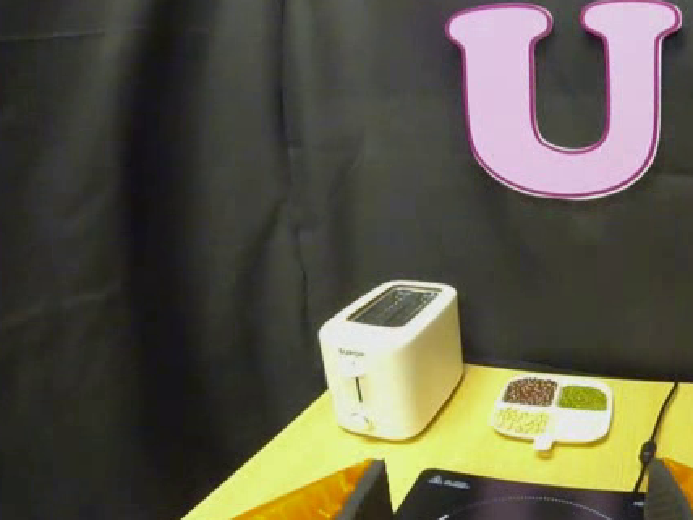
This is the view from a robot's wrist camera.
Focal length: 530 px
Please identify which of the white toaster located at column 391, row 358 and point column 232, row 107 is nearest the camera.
the white toaster located at column 391, row 358

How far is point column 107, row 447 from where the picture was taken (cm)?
67.9 cm

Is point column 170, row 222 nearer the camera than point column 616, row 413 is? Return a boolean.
false

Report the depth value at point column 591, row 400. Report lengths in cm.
60.0 cm

